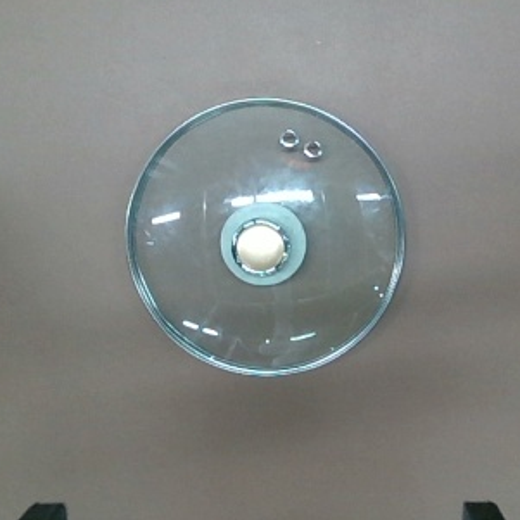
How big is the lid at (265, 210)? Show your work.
True span ≈ 23.9 cm
Endpoints: (265, 99), (265, 375)
Apparent span = 375 − 99 = 276 px
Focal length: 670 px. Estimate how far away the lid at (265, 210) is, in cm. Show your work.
Distance from the camera = focal length × true span / apparent span = 670 × 23.9 / 276 = 58.0 cm
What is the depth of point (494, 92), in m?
0.56
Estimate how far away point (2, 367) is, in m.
0.60
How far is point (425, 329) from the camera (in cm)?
59.1
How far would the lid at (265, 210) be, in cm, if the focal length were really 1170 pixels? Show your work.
Distance from the camera = focal length × true span / apparent span = 1170 × 23.9 / 276 = 101.3 cm
